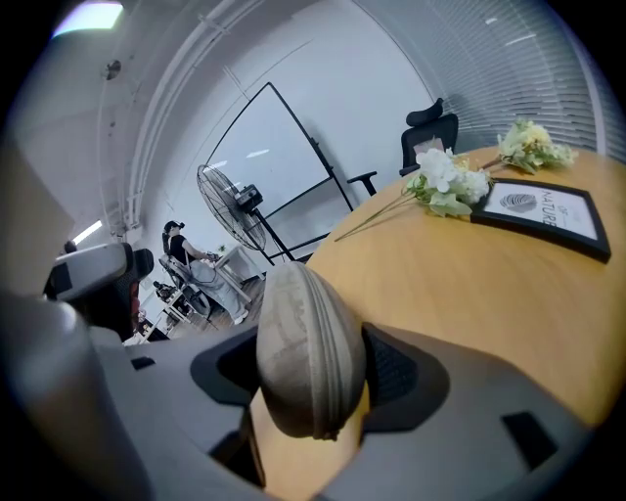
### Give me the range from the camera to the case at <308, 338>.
6.2cm

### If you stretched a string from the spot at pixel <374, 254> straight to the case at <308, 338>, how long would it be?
19.9cm

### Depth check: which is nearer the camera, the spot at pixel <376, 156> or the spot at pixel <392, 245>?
The spot at pixel <392, 245>

